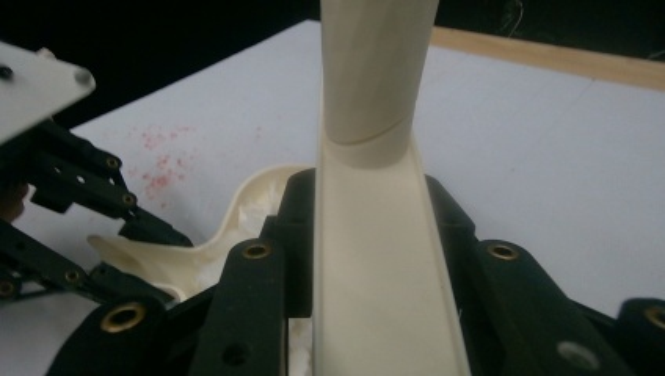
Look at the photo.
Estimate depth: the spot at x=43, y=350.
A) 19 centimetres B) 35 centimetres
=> A) 19 centimetres
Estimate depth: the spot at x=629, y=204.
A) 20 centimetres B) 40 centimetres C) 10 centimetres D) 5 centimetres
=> A) 20 centimetres
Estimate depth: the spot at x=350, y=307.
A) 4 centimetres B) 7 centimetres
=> B) 7 centimetres
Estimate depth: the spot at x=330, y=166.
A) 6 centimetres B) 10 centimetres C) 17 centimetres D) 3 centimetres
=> B) 10 centimetres
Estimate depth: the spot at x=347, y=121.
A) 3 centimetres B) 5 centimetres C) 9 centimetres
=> C) 9 centimetres
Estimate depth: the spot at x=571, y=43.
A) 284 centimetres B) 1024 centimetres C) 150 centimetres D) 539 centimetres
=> C) 150 centimetres
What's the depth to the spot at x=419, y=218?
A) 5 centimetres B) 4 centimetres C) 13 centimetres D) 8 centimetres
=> D) 8 centimetres
